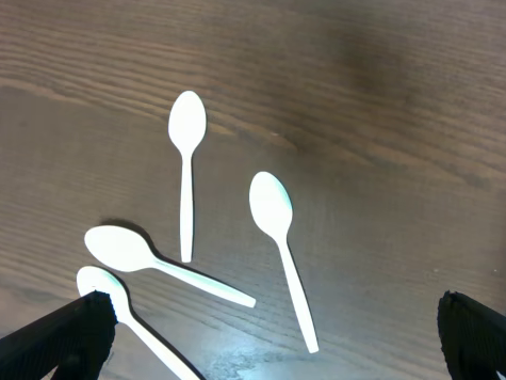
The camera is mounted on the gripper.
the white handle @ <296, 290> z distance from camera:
31.5 cm.
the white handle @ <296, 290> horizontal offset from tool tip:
2.3 cm to the right.
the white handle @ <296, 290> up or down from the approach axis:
Down.
